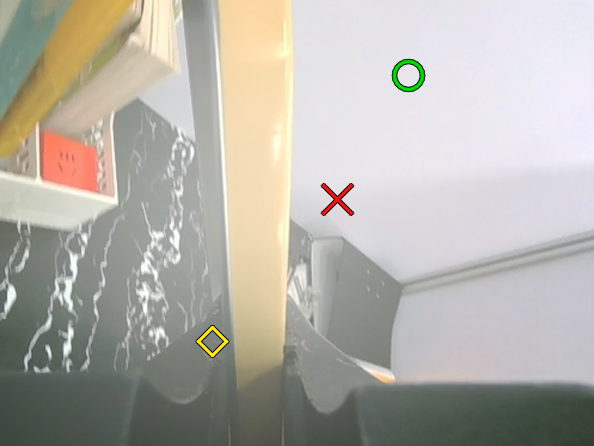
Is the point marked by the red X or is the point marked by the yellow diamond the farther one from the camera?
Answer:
Probably the point marked by the red X.
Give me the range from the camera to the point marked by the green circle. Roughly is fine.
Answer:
The camera is 62 cm from the point marked by the green circle.
